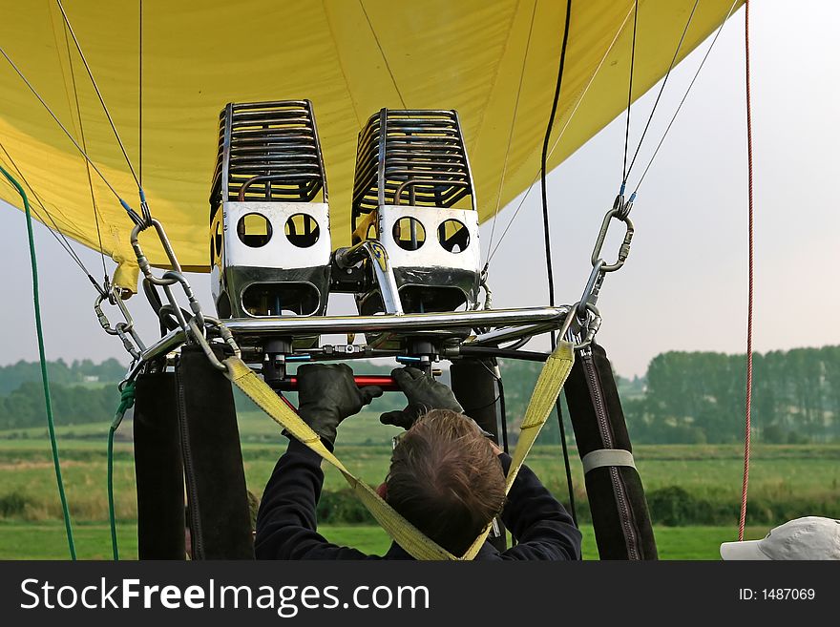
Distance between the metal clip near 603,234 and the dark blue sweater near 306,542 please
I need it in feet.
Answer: About 2.4 feet.
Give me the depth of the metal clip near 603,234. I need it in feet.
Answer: About 7.4 feet.
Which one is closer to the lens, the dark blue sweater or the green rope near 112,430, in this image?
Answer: The dark blue sweater.
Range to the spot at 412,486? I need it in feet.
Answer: About 5.7 feet.
